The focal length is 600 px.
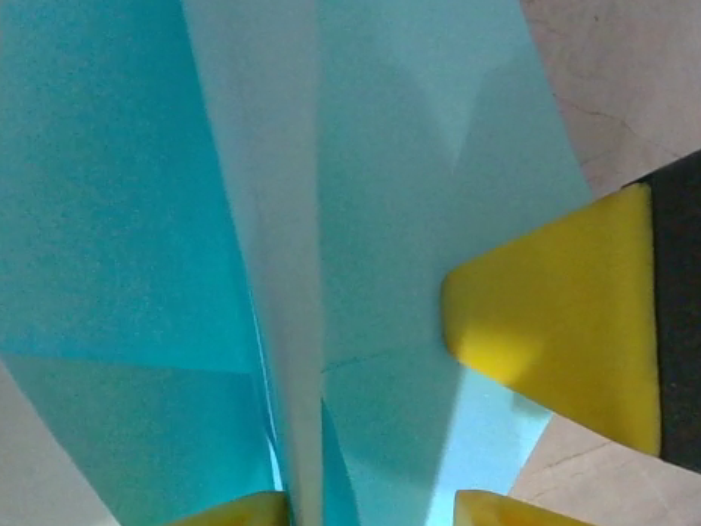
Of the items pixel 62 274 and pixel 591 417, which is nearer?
pixel 591 417

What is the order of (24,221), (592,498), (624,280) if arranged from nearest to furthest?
(624,280) → (24,221) → (592,498)

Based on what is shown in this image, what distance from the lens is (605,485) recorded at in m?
0.172

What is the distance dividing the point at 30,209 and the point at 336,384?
0.210ft

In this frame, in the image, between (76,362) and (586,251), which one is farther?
(76,362)

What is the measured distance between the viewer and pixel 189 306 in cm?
10.6

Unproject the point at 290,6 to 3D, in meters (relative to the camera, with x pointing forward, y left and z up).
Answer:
(0.114, 0.011, 0.048)

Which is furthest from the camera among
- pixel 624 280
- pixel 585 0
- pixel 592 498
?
pixel 592 498

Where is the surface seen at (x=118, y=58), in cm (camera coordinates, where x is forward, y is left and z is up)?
(9.9, 3.8, 3.3)

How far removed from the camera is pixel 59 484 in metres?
0.100

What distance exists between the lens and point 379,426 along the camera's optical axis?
126 mm

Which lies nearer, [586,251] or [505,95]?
[586,251]

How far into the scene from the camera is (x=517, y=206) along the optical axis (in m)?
0.144

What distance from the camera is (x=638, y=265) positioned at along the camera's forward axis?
0.238ft

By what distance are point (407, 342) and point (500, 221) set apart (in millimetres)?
38

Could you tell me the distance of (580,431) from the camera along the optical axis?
16.4cm

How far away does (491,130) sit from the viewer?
0.138 meters

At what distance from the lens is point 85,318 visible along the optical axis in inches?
3.90

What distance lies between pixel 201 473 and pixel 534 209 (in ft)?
0.320

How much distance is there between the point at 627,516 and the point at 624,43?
0.460ft

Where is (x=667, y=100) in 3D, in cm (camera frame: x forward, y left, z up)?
(16.8, -9.0, 4.6)

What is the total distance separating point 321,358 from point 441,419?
1.31 inches
